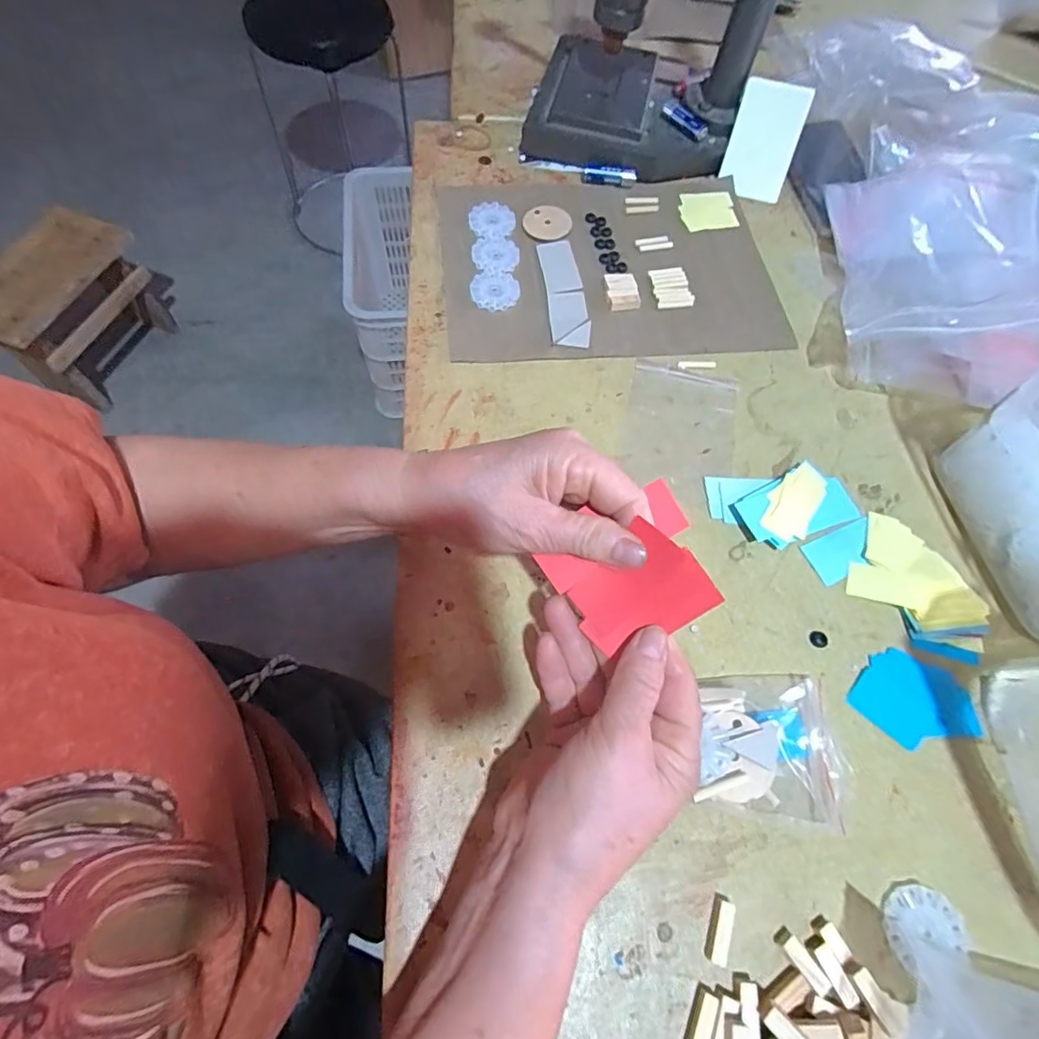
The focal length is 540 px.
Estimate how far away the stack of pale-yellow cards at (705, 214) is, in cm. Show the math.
Edge pixels: (678, 212), (735, 212)
Physical size ≈ 5.2 cm
Apparent size = 735 - 678 = 57 px
Distance = focal length · physical size / apparent size = 540 · 5.2 / 57 = 49.3 cm
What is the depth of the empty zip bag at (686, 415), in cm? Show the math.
Edge pixels: (675, 366), (675, 485)
Physical size ≈ 8.8 cm
Apparent size = 485 - 366 = 119 px
Distance = focal length · physical size / apparent size = 540 · 8.8 / 119 = 39.9 cm
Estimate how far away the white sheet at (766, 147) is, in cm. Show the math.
Edge pixels: (782, 82), (746, 199)
Physical size ≈ 11.4 cm
Apparent size = √((782 - 746)² + (199 - 82)²) = 122 px
Distance = focal length · physical size / apparent size = 540 · 11.4 / 122 = 50.5 cm
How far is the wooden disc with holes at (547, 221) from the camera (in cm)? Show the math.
Edge pixels: (522, 223), (572, 223)
Physical size ≈ 4.4 cm
Apparent size = 572 - 522 = 50 px
Distance = focal length · physical size / apparent size = 540 · 4.4 / 50 = 47.5 cm
